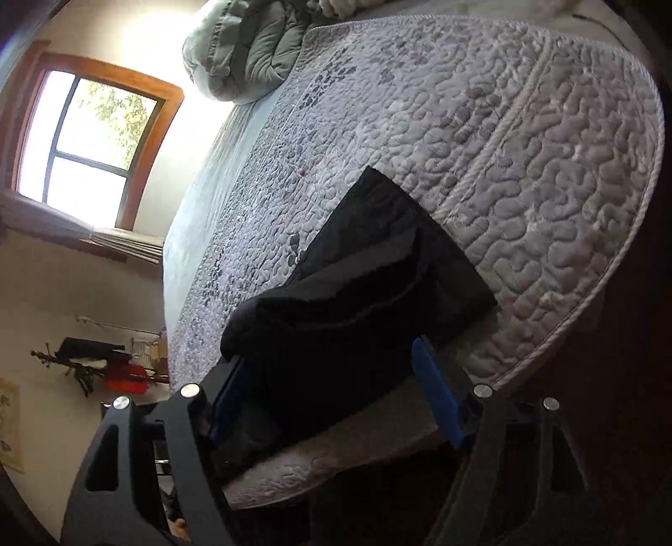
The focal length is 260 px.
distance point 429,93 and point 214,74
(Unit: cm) 79.8
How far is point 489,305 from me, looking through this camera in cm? 18.1
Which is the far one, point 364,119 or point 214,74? point 214,74
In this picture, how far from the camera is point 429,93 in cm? 24.8
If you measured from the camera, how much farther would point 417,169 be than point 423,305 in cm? 3.9
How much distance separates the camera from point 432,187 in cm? 24.0
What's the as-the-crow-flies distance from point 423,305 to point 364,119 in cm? 27.7
